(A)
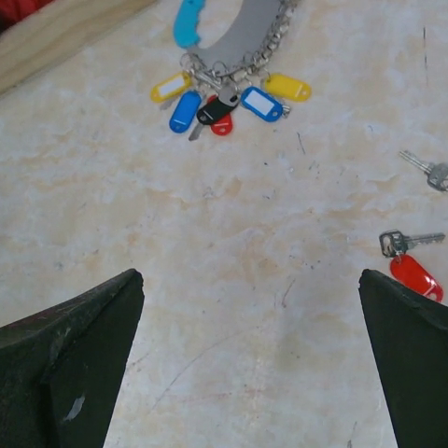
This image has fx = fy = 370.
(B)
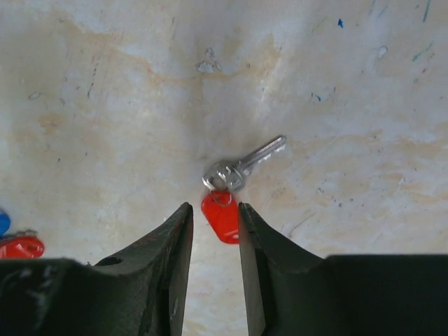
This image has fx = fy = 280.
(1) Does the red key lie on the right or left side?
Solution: Left.
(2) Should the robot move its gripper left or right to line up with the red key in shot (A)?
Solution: Right.
